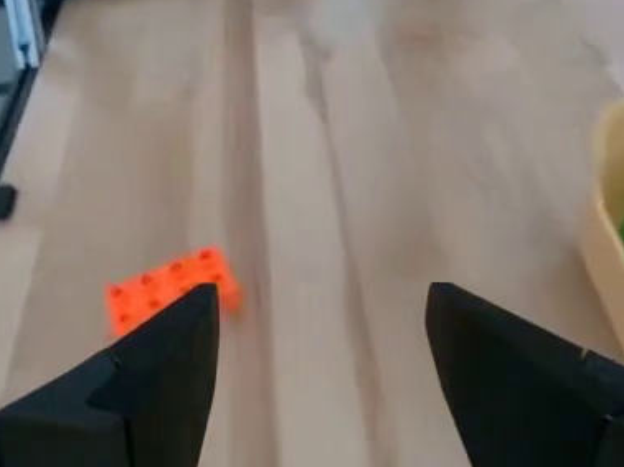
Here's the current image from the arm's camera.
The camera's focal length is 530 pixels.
Panning which way, left or right, would be sensible if you want the orange block located at [139, 297] centred in the shot?
=> Left
After a quarter turn to the left, which edge would the orange block located at [139, 297] be closer to, the top or bottom?
=> Bottom
